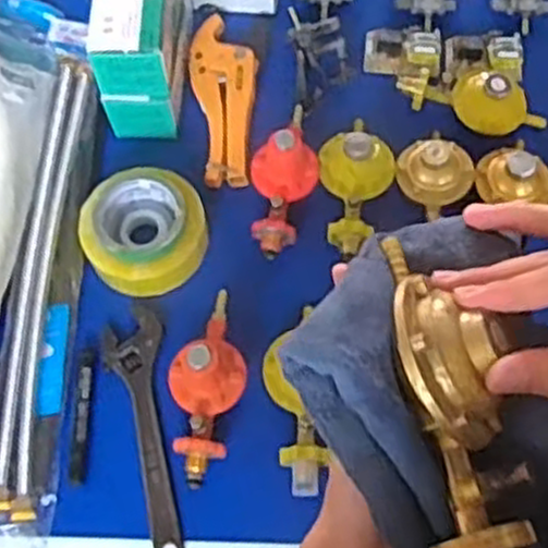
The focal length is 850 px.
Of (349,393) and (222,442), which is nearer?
(349,393)

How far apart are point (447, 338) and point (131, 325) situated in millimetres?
561

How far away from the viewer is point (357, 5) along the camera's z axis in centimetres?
103.3

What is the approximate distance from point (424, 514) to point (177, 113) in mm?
691

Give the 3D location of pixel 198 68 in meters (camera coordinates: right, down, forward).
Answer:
(-0.089, -0.244, 0.998)

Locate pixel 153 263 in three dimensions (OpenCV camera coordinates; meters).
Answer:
(-0.124, -0.012, 0.883)

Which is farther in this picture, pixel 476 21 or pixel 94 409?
pixel 476 21

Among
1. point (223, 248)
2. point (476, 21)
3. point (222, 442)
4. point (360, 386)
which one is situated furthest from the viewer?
point (476, 21)

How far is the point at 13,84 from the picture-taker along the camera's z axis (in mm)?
966

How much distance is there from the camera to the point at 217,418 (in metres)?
0.836

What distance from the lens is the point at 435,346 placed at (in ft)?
1.213

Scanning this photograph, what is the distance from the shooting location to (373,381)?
37.8 cm

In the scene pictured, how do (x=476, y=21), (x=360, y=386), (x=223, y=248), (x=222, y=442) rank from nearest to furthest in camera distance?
(x=360, y=386), (x=222, y=442), (x=223, y=248), (x=476, y=21)

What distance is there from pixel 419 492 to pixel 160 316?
54.1 cm

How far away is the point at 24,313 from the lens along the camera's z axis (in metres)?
0.880

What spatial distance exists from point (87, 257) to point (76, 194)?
92 mm

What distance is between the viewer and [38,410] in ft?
2.796

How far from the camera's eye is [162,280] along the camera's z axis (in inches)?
35.23

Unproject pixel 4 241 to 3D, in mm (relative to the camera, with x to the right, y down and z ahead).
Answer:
(-277, -35, 895)

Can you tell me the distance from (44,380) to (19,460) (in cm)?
7.7

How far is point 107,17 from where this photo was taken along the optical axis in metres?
0.860

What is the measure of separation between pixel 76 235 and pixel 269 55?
0.322 m
